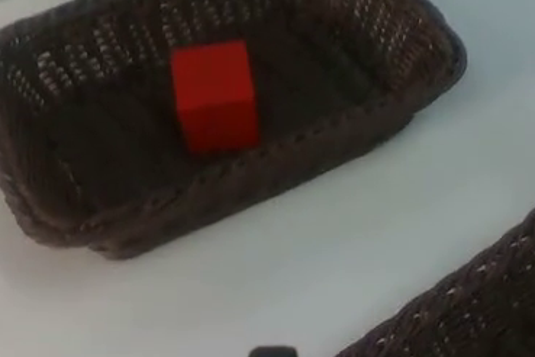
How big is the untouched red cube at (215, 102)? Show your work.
Real span ≈ 6.8 cm
Endpoints: (207, 46), (222, 149)
Span in the image = √((222 - 207)² + (149 - 46)²) = 104 px
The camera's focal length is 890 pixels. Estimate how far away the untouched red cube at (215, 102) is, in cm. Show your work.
Distance from the camera = focal length · real span / span in the image = 890 · 6.8 / 104 = 58.2 cm
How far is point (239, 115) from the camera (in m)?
0.561
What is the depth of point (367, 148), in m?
0.596
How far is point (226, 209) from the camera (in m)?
0.563
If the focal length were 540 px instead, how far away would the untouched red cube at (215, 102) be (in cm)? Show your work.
Distance from the camera = focal length · real span / span in the image = 540 · 6.8 / 104 = 35.3 cm
